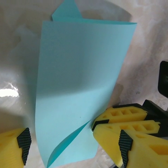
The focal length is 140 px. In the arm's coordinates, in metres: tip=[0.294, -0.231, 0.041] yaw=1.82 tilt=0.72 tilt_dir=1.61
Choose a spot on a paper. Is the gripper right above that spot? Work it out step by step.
Paper: pixel (76, 87)
Going straight down, the gripper lands at: (54, 115)
Offset right in the picture ≈ 0.020 m
Offset up in the picture ≈ 0.019 m
Picture right, in the arm's axes = (cos(yaw), sin(yaw)) = (cos(1.82), sin(1.82)) = (-0.247, 0.969)
Picture up, in the arm's axes = (-sin(yaw), cos(yaw)) = (-0.969, -0.247)
Move = offset right × picture right + offset up × picture up = 0.020 × (-0.247, 0.969) + 0.019 × (-0.969, -0.247) = (-0.023, 0.015) m
Goal = tip + move = (0.294, -0.231) + (-0.023, 0.015) = (0.271, -0.216) m
Distance to move = √((-0.023)² + 0.015²) = 0.027 m
Lined up (within 0.02 m)? 0.027 ≥ 0.02, so no
